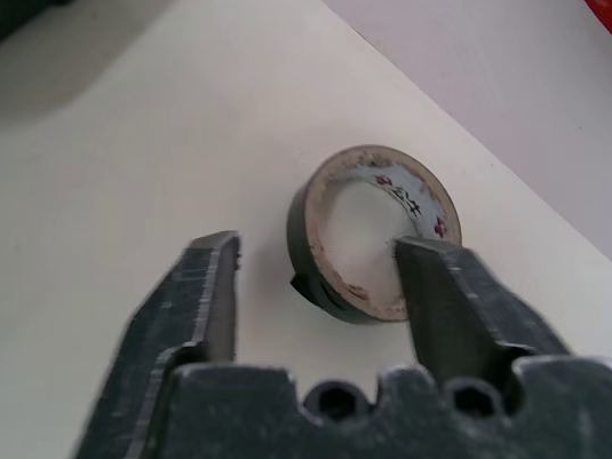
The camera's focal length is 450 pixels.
Query: Between the spot at (x=402, y=196) and the spot at (x=62, y=258), which is further from where the shot was taken?
Result: the spot at (x=402, y=196)
Query: distance camera the spot at (x=487, y=70)
Use inches.
Result: 7 in
Query: How far from the camera would you say the small black tape roll @ (x=375, y=231) is? Use inches.
Result: 6 in
Query: closest to cam between the spot at (x=400, y=25) and the spot at (x=198, y=309)?
Result: the spot at (x=198, y=309)
Query: Estimate depth: the spot at (x=555, y=1). Use inches.
Result: 8 in
